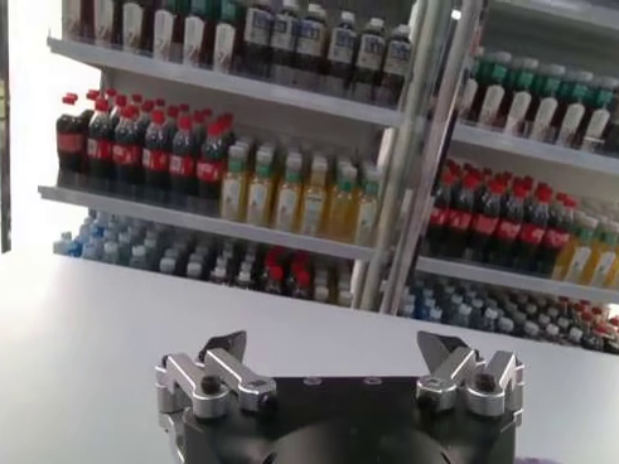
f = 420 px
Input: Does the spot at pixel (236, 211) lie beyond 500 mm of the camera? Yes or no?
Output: Yes.
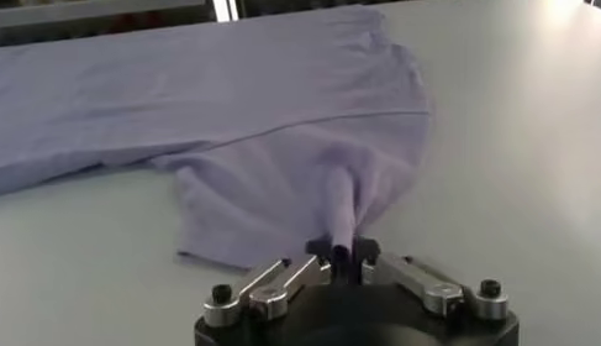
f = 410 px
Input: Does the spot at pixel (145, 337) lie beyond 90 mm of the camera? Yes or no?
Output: Yes.
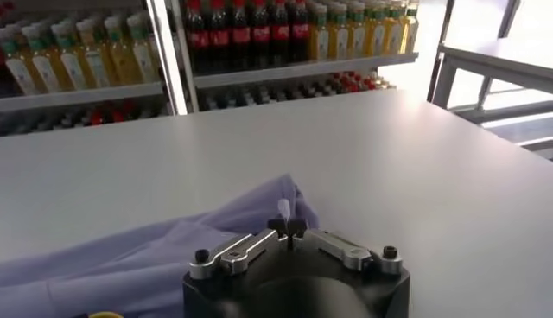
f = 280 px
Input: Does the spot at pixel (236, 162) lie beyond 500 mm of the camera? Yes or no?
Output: No.
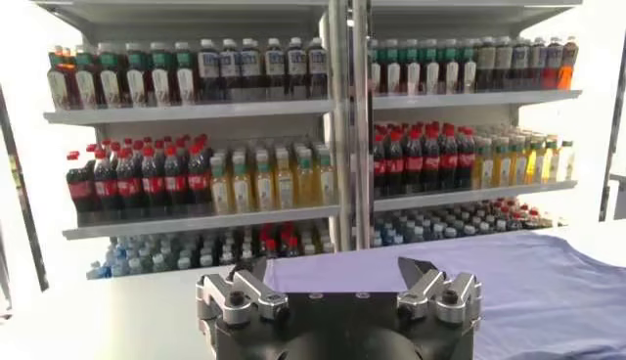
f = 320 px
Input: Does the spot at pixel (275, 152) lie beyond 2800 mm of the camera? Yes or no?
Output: No.
